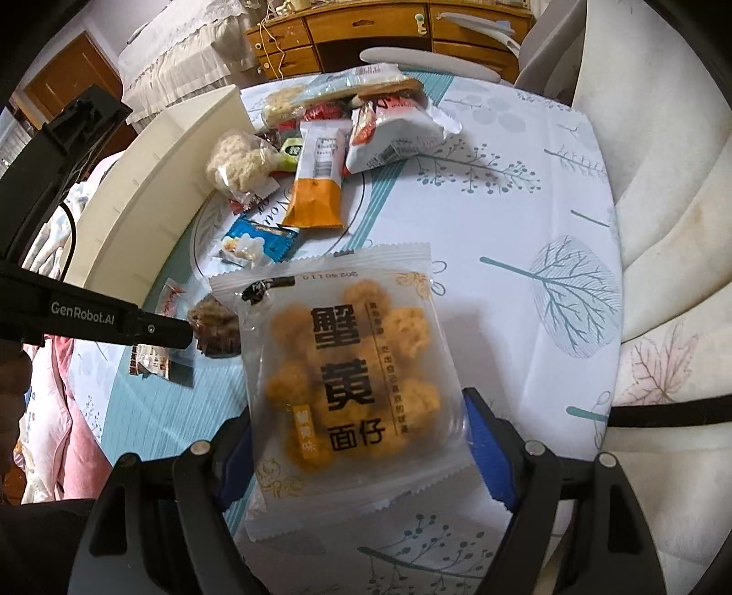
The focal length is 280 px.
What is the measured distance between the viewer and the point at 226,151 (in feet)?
0.778

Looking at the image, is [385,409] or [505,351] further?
[505,351]

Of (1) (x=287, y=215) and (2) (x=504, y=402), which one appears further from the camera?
(1) (x=287, y=215)

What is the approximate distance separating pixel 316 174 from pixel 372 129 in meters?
0.061

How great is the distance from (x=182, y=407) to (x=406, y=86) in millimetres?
347

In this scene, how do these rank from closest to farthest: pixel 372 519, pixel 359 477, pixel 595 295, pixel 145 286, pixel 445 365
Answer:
pixel 359 477 < pixel 445 365 < pixel 372 519 < pixel 595 295 < pixel 145 286

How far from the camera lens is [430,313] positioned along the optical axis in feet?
0.378

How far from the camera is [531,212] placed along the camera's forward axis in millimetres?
203

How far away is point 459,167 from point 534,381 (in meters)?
0.194

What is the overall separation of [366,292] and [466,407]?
0.198 ft

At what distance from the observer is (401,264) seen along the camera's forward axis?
0.126 metres

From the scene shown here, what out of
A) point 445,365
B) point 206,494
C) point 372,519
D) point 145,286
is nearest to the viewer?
point 206,494

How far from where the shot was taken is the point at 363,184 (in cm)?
24.3

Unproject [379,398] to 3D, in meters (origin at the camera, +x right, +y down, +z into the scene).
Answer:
(0.005, 0.035, 0.093)

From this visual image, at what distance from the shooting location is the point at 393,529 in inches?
5.37

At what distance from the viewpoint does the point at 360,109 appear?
0.243 metres

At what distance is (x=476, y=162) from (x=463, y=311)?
5.98 inches

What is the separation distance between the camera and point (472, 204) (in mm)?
215

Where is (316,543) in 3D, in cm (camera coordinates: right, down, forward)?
(-3.5, 17.2, 13.9)

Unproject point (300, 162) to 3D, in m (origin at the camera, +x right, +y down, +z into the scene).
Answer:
(-0.058, -0.122, 0.226)

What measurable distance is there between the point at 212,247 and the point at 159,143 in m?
0.327

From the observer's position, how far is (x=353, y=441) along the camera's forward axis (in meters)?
0.085

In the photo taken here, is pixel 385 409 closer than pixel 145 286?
Yes
